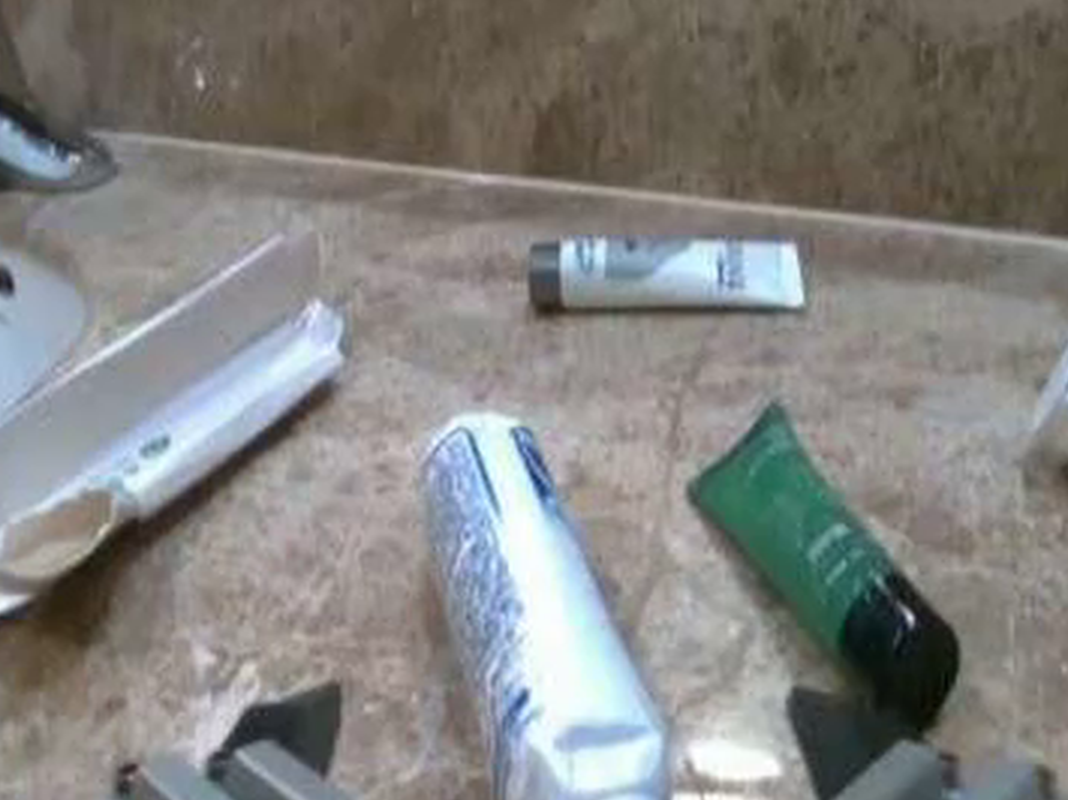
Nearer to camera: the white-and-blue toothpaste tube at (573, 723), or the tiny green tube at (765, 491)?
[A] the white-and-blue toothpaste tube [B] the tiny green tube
[A] the white-and-blue toothpaste tube

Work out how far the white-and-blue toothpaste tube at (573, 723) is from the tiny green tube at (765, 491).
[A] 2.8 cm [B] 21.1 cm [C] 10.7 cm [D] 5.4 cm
[C] 10.7 cm

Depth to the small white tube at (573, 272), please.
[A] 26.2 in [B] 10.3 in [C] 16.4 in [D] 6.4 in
[C] 16.4 in

